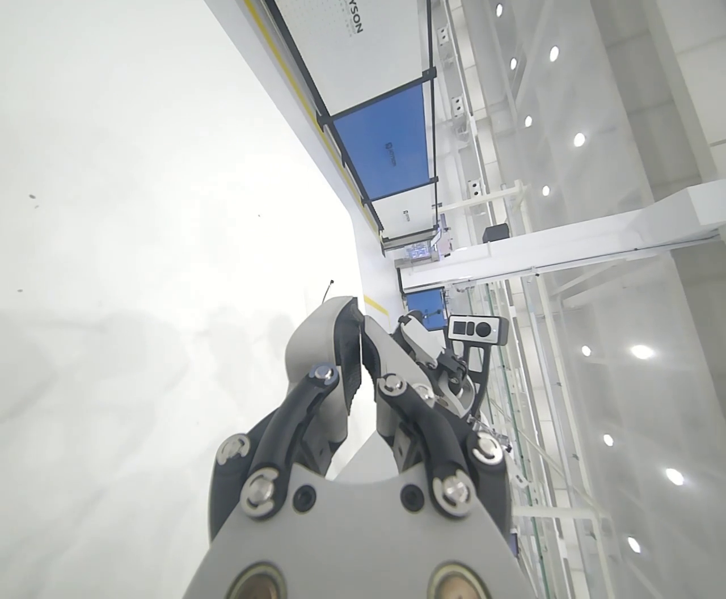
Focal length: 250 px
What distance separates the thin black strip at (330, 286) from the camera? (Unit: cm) Close to 52.3 centimeters.
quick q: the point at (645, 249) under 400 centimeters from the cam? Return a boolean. true
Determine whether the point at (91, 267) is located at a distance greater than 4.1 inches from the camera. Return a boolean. true
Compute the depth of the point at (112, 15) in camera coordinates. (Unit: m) 0.176 meters.
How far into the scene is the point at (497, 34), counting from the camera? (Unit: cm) 388.2 centimeters, roughly.
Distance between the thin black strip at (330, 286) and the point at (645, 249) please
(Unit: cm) That's roughly 325.3 centimeters.
